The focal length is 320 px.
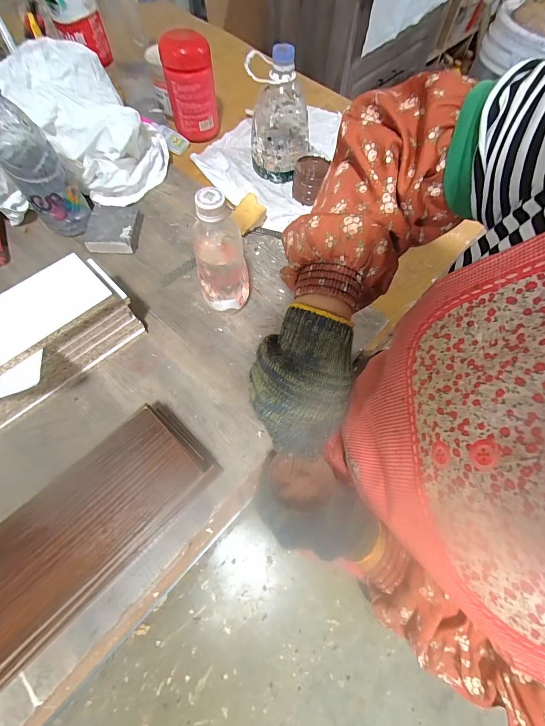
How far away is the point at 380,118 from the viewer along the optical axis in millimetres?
241

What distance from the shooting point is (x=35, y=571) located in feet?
0.874

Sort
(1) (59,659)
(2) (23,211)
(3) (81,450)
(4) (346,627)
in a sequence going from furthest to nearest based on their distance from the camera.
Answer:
(4) (346,627) > (2) (23,211) > (3) (81,450) > (1) (59,659)

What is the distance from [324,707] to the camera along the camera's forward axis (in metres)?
0.886

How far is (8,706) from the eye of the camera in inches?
10.66

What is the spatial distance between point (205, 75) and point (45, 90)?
253mm

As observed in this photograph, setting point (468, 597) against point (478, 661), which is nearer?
point (468, 597)

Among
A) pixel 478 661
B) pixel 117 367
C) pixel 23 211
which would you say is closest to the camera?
pixel 478 661

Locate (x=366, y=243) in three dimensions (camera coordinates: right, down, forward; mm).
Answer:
(68, -86, 230)

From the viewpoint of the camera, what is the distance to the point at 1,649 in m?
0.241

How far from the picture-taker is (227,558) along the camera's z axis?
1.018 metres

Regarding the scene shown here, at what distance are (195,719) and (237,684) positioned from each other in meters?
0.128

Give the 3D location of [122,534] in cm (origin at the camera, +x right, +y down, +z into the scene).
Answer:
(-13.1, 15.1, 27.9)

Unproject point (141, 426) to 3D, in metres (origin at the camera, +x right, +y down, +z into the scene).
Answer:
(-0.131, 0.063, 0.319)

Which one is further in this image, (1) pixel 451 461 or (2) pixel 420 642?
(2) pixel 420 642

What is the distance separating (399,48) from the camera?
107.2cm

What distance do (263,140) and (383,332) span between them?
37.9 centimetres

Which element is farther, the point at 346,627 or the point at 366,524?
the point at 346,627

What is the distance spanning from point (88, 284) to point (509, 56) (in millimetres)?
1419

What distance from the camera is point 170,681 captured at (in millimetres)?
881

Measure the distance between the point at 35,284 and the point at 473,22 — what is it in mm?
2039

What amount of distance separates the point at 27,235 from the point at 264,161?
402mm

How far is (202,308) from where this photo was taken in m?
0.450
